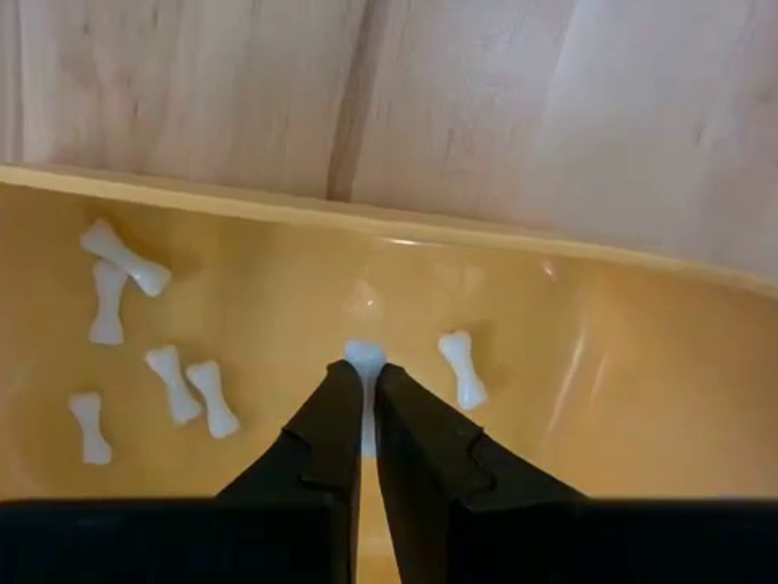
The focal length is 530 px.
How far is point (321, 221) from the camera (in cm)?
9.4
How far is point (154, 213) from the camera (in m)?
0.139
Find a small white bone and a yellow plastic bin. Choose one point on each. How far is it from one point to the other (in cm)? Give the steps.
Small white bone: at (101, 242), depth ≈ 14.1 cm
Yellow plastic bin: at (563, 305), depth ≈ 15.0 cm
Offset in the image plane ≈ 13.0 cm
Depth offset = 15.0 − 14.1 = 0.9 cm
Straight-line distance = √(offset in the image plane² + depth offset²) = √(13.0² + 0.9²) = 13.0 cm
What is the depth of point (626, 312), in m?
0.150
